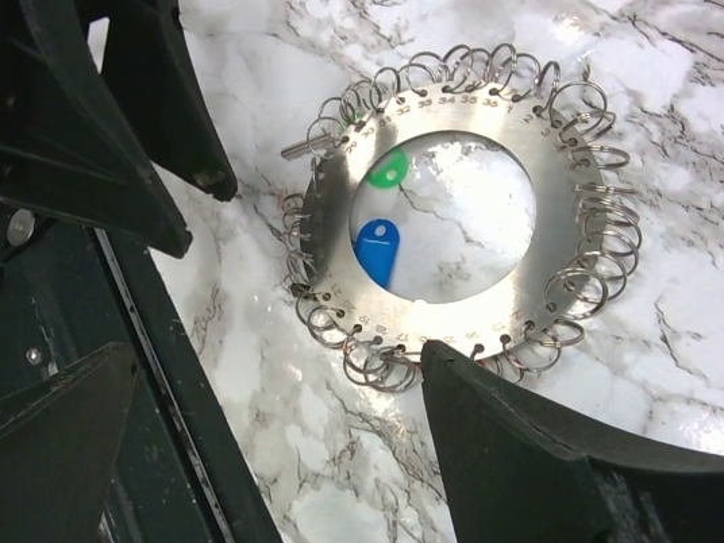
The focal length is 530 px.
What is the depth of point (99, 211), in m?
0.211
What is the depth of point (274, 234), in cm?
29.9
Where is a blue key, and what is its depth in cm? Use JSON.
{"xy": [377, 243], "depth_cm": 26.7}
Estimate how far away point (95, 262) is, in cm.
36.5
